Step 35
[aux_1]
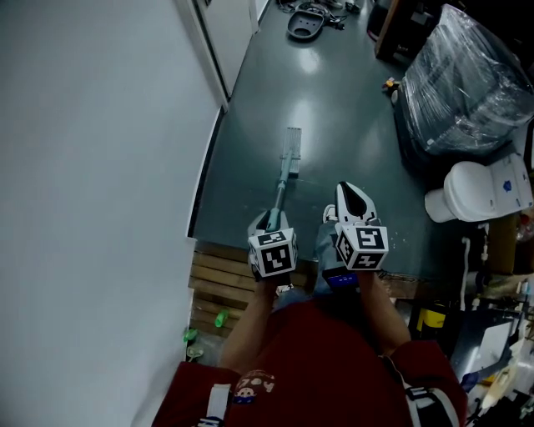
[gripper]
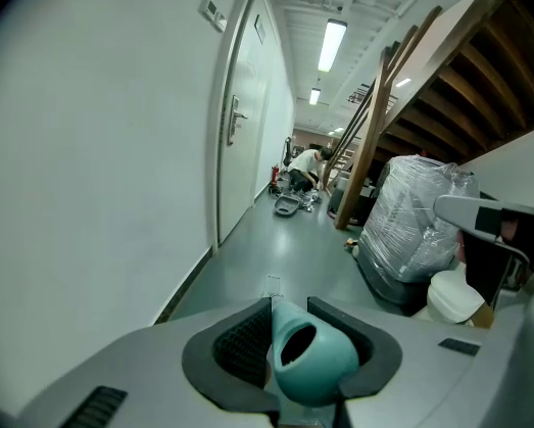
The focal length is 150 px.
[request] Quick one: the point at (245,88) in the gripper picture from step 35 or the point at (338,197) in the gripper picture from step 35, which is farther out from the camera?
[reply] point at (338,197) in the gripper picture from step 35
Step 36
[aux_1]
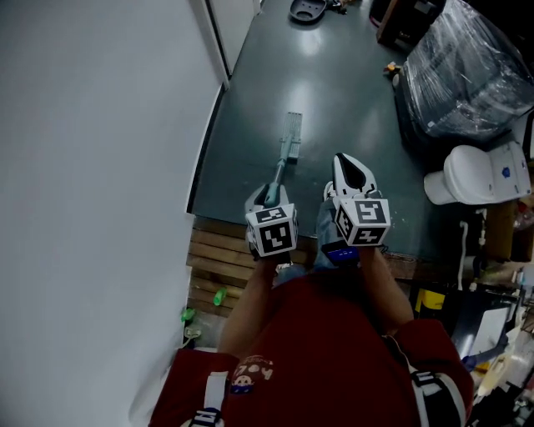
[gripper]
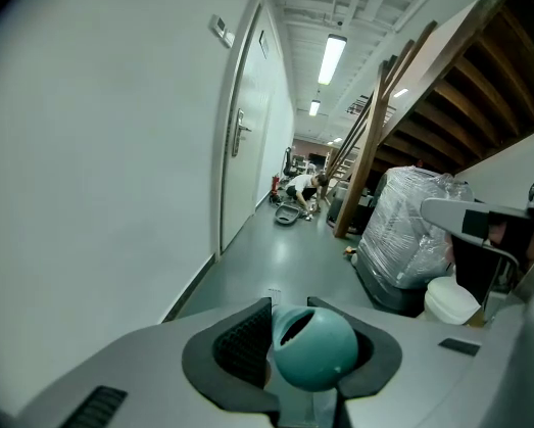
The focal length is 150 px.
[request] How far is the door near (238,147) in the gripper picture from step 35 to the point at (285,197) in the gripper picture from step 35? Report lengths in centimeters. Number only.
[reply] 133
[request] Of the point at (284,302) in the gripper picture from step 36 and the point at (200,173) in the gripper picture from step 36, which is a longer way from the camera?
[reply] point at (284,302) in the gripper picture from step 36
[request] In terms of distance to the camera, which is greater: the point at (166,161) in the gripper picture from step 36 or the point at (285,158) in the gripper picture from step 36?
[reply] point at (285,158) in the gripper picture from step 36
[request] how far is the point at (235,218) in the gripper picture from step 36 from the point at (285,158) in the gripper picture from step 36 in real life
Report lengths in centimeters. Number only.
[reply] 377
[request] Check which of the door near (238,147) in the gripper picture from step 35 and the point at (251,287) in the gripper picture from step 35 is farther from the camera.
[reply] door near (238,147) in the gripper picture from step 35
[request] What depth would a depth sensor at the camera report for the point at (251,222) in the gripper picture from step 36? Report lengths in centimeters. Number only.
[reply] 215
